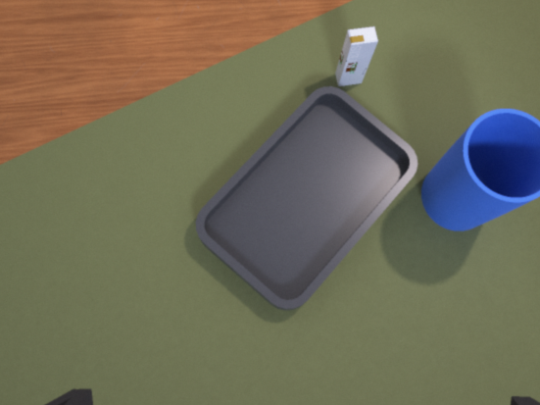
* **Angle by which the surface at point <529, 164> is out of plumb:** 1 degree
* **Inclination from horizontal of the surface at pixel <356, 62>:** 90 degrees
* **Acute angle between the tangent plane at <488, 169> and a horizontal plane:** 88 degrees
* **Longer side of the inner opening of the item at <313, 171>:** 119 mm
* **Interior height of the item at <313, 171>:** 11 mm
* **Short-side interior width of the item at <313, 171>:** 72 mm
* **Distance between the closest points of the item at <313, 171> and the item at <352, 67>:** 9 mm
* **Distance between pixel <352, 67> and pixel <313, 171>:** 68 mm
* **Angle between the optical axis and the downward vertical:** 15 degrees
